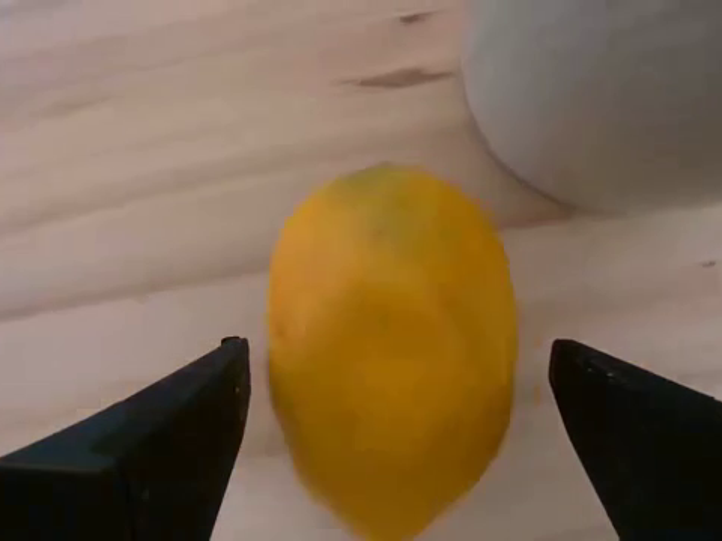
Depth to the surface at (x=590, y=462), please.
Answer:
0.092 m or so.
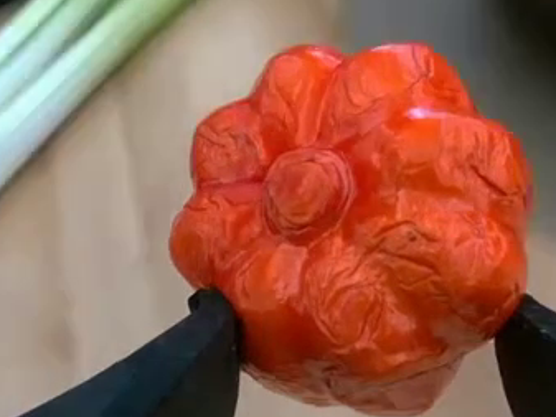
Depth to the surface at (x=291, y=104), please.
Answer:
0.114 m or so.
